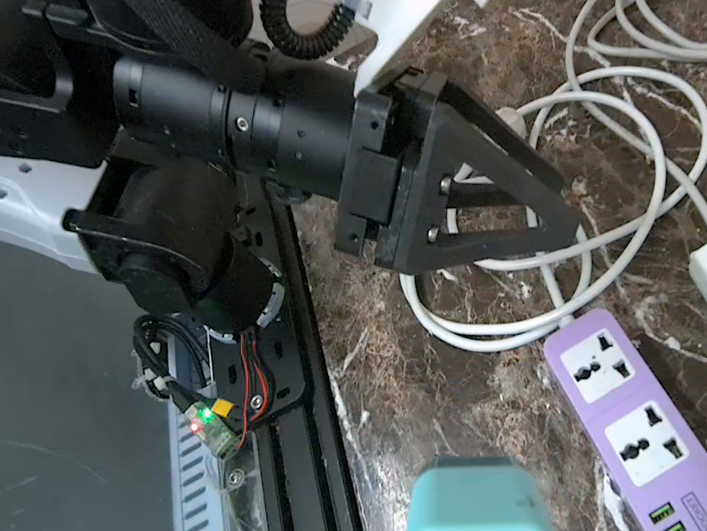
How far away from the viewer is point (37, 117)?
25.2 cm

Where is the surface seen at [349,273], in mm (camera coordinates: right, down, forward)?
(2, 6, 456)

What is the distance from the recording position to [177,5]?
20.4 centimetres

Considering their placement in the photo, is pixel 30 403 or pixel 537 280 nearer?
pixel 537 280

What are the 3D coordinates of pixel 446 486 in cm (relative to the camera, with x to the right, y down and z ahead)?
(1.8, 3.9, 10.0)

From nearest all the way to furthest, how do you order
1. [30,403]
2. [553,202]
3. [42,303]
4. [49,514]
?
[553,202] → [49,514] → [30,403] → [42,303]

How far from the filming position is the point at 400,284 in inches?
16.76

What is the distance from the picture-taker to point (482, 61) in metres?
0.505

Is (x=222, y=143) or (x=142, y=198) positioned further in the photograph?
(x=142, y=198)

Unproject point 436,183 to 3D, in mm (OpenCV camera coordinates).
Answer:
(35, -31, 214)

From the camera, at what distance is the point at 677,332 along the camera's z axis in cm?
30.6

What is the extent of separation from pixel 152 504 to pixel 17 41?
12.00 inches

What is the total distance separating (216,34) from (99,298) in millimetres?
407

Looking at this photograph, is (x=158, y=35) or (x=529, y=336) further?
(x=529, y=336)

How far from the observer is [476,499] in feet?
0.301

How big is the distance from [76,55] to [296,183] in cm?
9.3

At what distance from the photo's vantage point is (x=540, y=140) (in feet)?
1.413

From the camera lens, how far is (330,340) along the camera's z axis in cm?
43.1

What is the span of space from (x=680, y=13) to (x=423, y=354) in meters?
0.360

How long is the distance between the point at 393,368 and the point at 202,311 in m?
0.141

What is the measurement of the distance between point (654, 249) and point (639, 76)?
0.155 m

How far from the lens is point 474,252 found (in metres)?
0.229

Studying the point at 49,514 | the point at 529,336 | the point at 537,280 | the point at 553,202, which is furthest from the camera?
the point at 49,514
